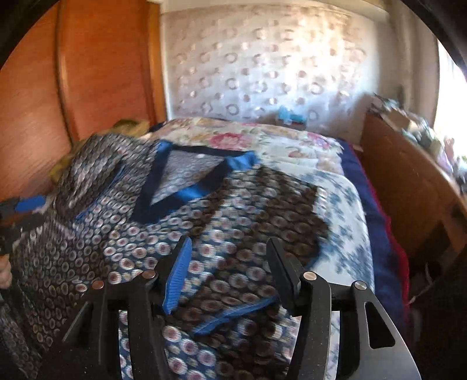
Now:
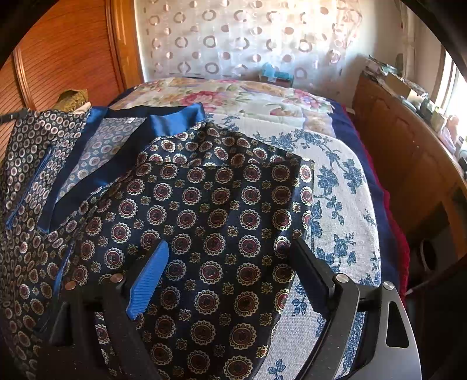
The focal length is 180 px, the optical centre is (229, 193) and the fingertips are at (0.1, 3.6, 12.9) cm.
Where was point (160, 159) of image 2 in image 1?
[240, 184]
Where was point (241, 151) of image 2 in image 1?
[286, 183]
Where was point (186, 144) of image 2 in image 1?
[252, 177]
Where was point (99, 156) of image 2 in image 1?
[183, 178]
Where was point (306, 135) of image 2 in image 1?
[321, 173]
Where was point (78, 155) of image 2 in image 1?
[159, 175]
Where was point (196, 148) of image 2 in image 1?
[259, 180]
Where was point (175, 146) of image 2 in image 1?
[245, 178]
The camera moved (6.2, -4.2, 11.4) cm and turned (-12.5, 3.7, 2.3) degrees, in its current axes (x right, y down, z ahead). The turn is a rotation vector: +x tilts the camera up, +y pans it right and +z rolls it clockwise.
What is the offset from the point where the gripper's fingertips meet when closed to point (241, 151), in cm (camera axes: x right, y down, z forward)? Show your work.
In image 1: (286, 183)
Lens distortion: too large to triangulate
Depth ~ 16.9 cm
Right of the camera ~ 1.2 cm
Down from the camera ~ -4.1 cm
From the fingertips = (right, down, depth) - fingertips = (1.2, -4.1, 16.9) - (0.1, 3.6, 12.9) = (1.1, -7.7, 4.0) cm
Is that point where the fingertips would close? no
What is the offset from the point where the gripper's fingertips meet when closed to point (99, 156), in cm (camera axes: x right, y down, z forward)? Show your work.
In image 1: (183, 178)
Lens distortion: too large to triangulate
Depth ~ 17.9 cm
Right of the camera ~ -16.3 cm
Down from the camera ~ -4.7 cm
From the fingertips = (right, down, depth) - fingertips = (-16.3, -4.7, 17.9) - (0.1, 3.6, 12.9) = (-16.4, -8.3, 5.0) cm
Is that point where the fingertips would close? no
